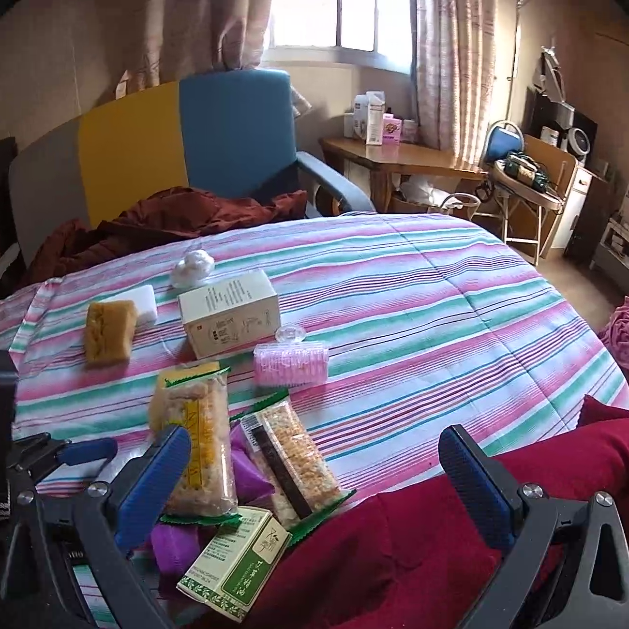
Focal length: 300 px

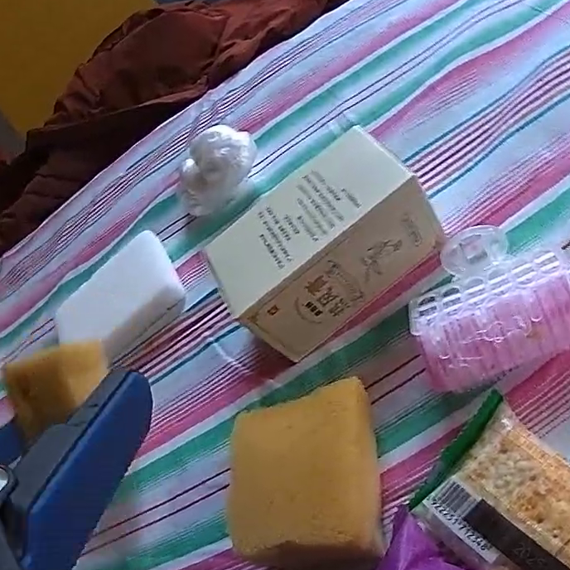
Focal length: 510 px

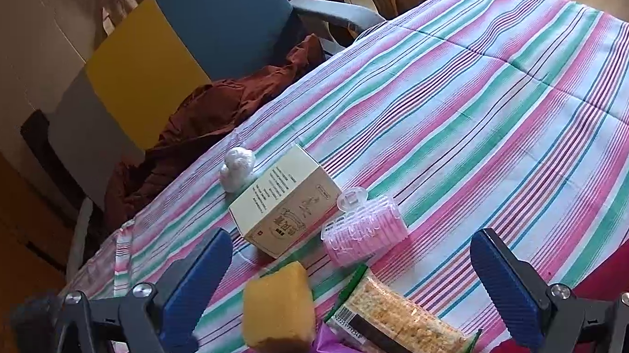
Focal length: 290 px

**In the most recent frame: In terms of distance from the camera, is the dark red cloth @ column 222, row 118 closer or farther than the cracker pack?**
Farther.

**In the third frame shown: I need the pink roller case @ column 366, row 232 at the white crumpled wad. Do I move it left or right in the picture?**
Left.

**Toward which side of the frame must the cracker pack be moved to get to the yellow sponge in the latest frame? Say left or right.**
Left.

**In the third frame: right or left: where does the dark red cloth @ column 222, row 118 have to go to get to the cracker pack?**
Right.

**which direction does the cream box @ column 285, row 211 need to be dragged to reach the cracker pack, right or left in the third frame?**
Right.

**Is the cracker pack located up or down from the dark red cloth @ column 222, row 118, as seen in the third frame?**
Down.

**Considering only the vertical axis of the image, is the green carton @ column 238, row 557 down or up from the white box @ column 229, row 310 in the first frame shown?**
Down.

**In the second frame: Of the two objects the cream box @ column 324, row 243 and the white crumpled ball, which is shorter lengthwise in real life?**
The white crumpled ball.

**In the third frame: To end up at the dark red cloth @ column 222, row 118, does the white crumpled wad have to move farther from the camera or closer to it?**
Farther.

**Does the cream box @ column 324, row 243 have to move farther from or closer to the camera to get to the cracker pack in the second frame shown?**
Closer.

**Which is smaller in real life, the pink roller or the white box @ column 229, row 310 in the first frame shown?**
The pink roller.

